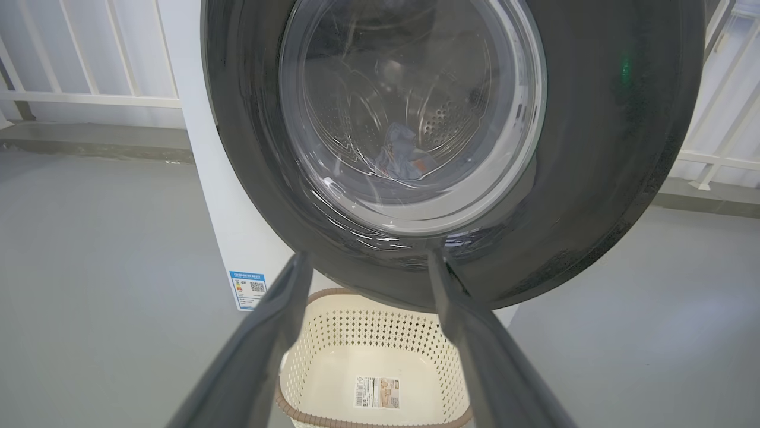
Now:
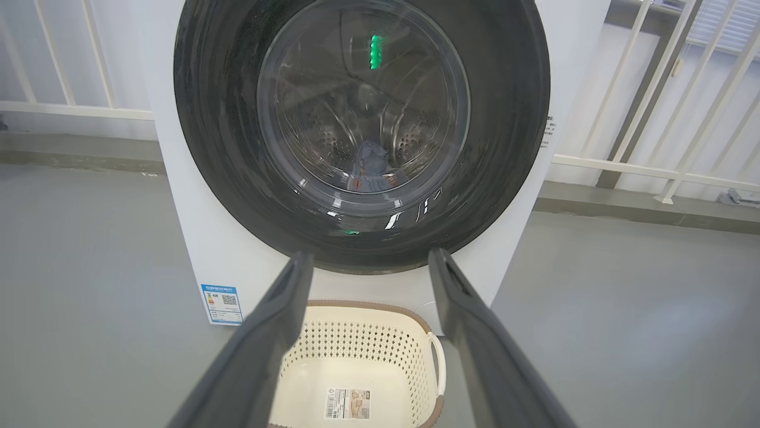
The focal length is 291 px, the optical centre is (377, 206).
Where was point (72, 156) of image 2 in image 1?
[98, 145]
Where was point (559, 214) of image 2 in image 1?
hidden
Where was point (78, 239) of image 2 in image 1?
[108, 227]
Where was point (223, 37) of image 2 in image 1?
[249, 15]
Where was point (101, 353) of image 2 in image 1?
[134, 339]
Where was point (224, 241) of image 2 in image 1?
[251, 229]
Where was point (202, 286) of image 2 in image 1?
[230, 273]
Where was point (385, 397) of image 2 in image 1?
[414, 387]
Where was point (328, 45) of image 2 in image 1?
[358, 22]
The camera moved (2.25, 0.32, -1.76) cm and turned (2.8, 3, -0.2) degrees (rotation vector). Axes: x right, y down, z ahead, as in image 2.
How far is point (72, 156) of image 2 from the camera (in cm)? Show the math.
Match in image 1: (98, 145)
Lens distortion: too large to triangulate
Estimated depth ≈ 100.3 cm
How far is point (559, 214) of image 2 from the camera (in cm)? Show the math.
Match in image 1: hidden, so can't triangulate
Estimated depth ≈ 125.3 cm
